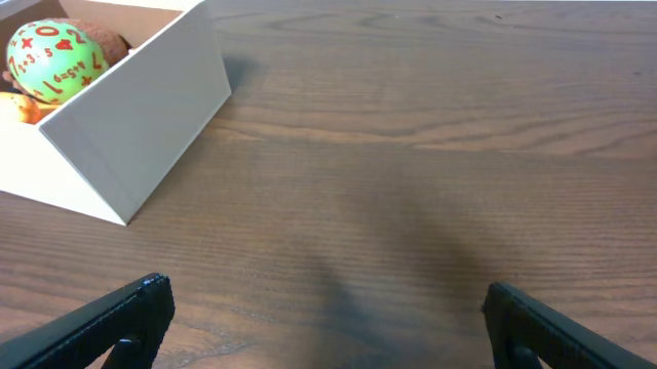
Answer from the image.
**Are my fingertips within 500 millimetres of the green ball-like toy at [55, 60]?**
yes

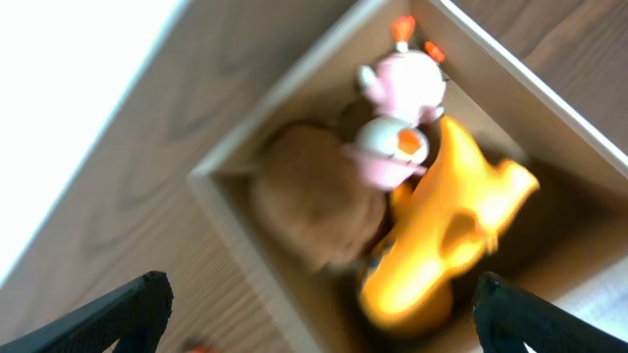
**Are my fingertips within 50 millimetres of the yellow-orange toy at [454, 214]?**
no

